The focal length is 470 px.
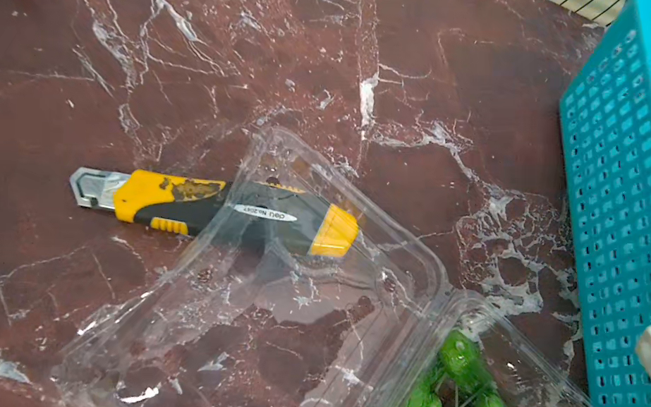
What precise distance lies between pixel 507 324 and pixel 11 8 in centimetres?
35.8

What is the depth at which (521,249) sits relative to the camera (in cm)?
34.4

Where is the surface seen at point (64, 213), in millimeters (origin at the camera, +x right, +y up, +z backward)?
(-139, -6, -257)

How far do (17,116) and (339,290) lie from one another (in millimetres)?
202

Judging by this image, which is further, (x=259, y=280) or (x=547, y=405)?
(x=547, y=405)

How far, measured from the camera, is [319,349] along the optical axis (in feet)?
0.90

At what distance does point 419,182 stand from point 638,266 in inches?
5.64

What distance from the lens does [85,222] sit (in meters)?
0.26

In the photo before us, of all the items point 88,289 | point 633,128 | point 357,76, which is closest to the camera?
point 88,289

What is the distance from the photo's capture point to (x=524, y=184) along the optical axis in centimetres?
36.5

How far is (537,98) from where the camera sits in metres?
0.40

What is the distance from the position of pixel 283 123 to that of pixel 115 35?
11.2 cm

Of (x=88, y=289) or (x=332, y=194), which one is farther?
(x=332, y=194)

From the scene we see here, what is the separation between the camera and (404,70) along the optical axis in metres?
0.36

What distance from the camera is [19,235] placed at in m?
0.25

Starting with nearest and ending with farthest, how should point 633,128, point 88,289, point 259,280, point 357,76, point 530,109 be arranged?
point 88,289, point 259,280, point 633,128, point 357,76, point 530,109

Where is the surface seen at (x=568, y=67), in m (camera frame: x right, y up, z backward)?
(0.215, 0.110, -0.427)

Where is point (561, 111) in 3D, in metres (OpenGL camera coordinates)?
(0.191, 0.068, -0.386)

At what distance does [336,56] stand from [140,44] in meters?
0.13

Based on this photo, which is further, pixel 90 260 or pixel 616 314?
pixel 616 314

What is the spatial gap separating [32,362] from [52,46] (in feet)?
0.55

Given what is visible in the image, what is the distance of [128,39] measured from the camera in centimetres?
30.3

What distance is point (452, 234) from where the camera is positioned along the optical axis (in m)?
0.33
